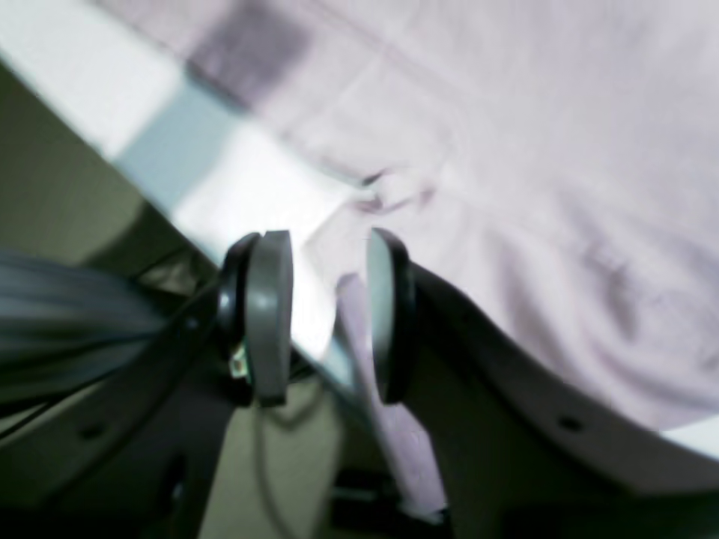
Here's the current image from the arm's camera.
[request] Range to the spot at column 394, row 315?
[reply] 0.090 metres
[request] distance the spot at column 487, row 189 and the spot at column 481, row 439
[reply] 0.200 metres
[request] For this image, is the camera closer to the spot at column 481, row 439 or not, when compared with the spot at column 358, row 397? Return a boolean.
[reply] True
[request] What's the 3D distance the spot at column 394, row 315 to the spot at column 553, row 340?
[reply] 0.173 metres
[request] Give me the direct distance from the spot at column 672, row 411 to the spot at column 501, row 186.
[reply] 0.146 metres
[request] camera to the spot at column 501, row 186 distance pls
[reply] 0.244 metres
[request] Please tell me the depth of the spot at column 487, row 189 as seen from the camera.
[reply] 0.244 metres
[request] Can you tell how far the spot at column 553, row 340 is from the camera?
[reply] 0.231 metres
